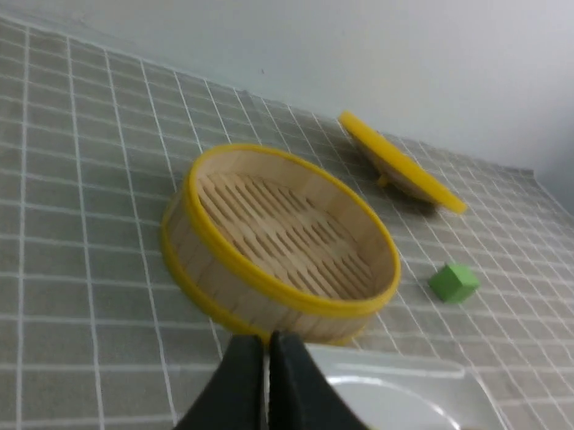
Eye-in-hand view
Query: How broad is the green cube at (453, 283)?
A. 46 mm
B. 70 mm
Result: A.
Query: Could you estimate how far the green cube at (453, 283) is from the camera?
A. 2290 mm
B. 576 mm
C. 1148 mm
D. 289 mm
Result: B.
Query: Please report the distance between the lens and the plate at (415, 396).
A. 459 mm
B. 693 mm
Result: A.
